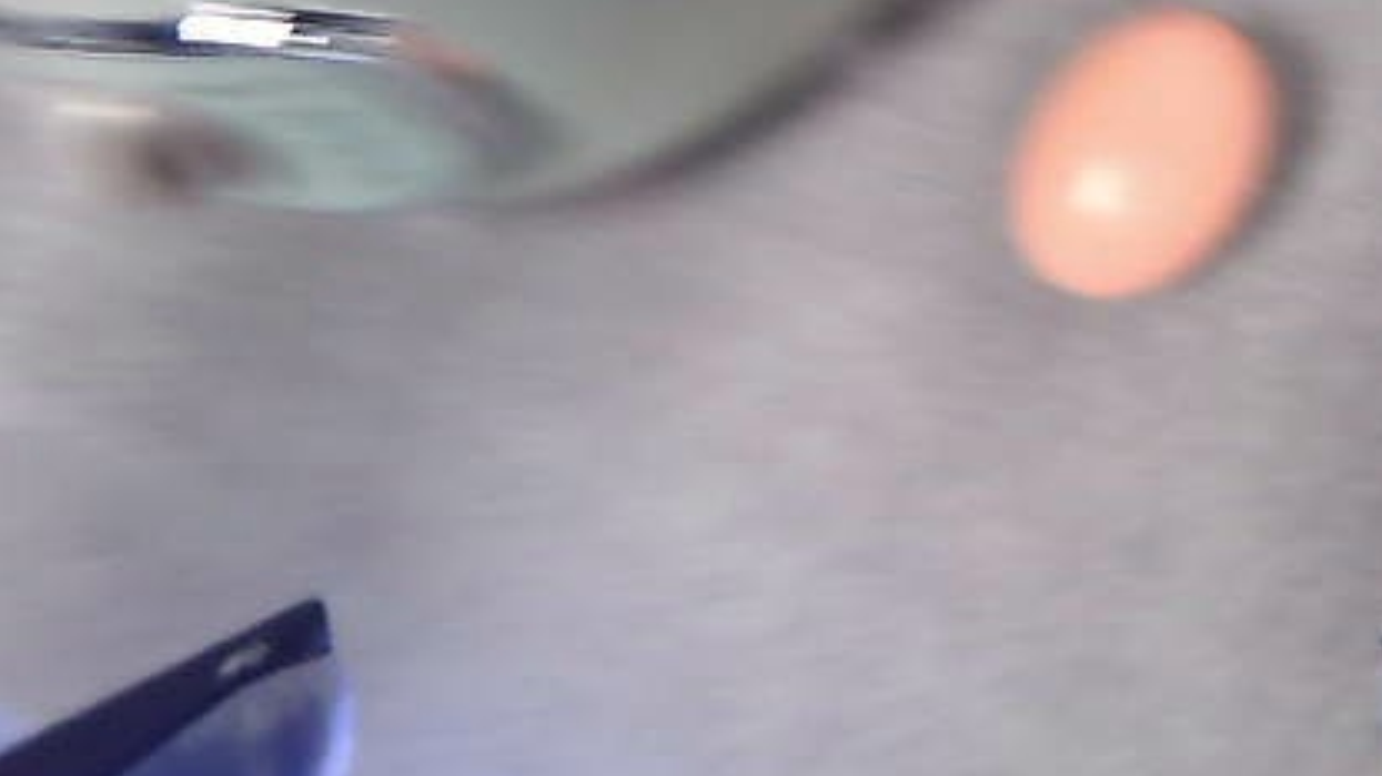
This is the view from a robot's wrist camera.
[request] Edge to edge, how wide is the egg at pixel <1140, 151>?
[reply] 6.0 centimeters
